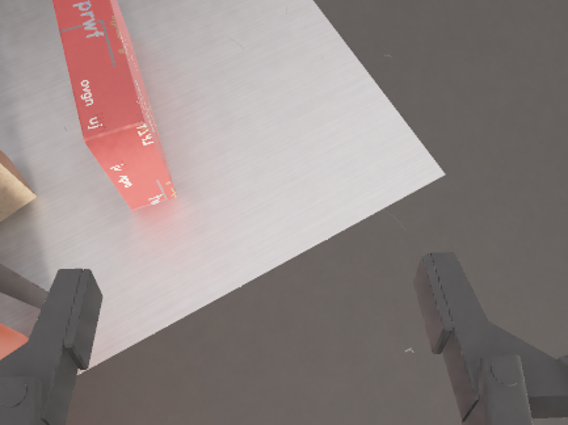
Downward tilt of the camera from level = 70°
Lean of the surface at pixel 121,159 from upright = 0°
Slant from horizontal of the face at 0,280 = 90°
